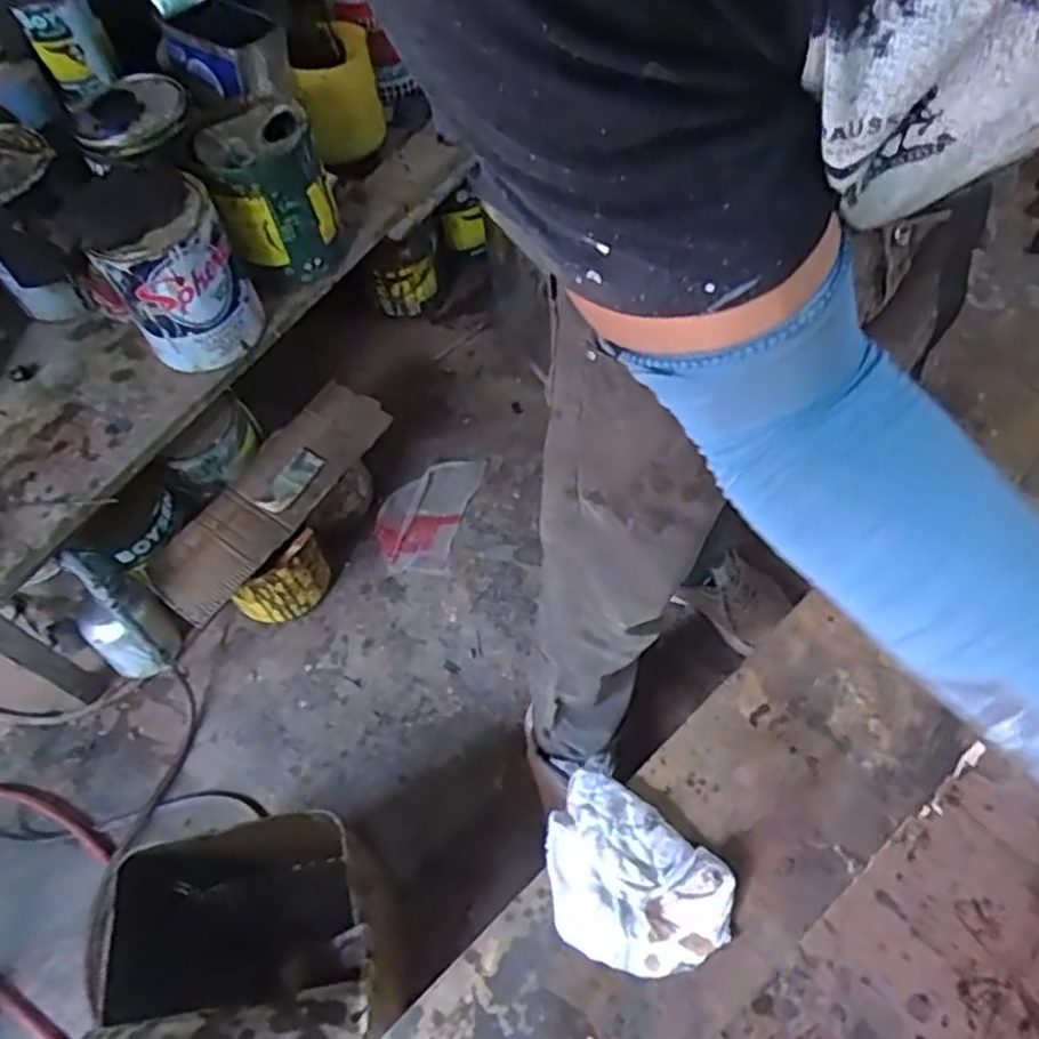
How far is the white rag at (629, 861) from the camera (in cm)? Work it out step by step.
Edges: (621, 783), (621, 972)
Actual span ~ 15.6 cm
Span in pixels = 972 - 783 = 189 px
Focal length ~ 810 px
Depth = focal length * actual span / span in pixels = 810 * 15.6 / 189 = 66.9 cm
